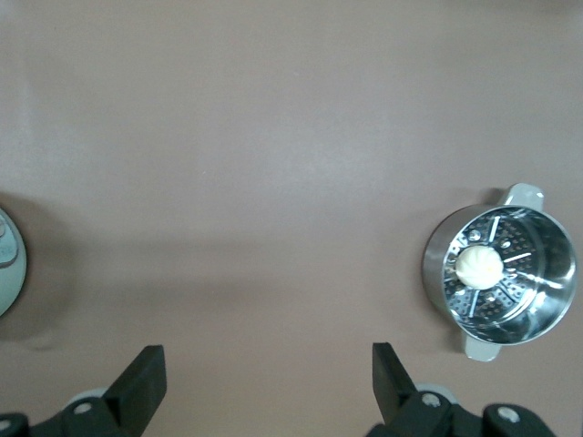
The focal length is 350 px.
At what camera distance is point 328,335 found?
0.650 meters

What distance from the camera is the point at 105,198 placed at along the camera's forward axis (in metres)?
0.607

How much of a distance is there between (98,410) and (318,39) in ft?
2.072

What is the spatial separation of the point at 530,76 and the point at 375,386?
70.8cm

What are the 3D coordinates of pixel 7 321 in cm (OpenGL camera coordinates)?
(-50.2, -17.9, -61.3)

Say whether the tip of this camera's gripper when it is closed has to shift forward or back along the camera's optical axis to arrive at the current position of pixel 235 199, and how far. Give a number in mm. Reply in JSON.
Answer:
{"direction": "forward", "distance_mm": 456}

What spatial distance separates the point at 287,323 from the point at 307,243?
0.499 ft

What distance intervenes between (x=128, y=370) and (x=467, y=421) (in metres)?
0.113

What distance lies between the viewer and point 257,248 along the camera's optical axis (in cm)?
62.9

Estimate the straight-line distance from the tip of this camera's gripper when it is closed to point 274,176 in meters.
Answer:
0.477

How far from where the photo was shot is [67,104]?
1.936 feet

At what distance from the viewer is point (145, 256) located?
2.030ft

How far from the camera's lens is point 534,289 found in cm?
64.9

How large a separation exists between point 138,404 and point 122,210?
55.0 cm

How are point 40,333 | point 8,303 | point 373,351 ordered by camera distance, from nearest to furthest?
point 373,351 < point 8,303 < point 40,333

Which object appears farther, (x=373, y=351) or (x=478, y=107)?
(x=478, y=107)

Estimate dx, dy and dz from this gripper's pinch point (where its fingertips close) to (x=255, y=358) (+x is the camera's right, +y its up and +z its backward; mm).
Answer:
(-59, -194, -482)

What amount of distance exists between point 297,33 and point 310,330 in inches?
20.73

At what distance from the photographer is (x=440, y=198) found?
64.2 centimetres

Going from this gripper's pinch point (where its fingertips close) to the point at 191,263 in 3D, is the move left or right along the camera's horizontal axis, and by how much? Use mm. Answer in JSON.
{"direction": "left", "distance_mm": 170}

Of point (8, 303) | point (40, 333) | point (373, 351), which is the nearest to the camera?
point (373, 351)

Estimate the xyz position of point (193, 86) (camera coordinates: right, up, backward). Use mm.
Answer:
(-171, 229, -600)

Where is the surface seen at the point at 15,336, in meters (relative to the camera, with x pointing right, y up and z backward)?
(-0.490, -0.206, -0.616)

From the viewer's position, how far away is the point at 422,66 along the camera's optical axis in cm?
62.0

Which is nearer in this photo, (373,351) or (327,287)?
(373,351)

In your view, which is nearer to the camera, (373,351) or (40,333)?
(373,351)

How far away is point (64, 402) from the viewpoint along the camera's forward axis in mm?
631
